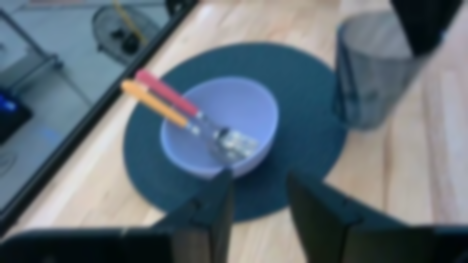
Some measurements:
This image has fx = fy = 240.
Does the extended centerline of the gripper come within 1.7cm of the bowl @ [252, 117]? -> No
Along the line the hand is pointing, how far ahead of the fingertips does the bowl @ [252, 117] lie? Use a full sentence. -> The gripper's remaining advance to be level with the bowl @ [252, 117] is 22.1cm.
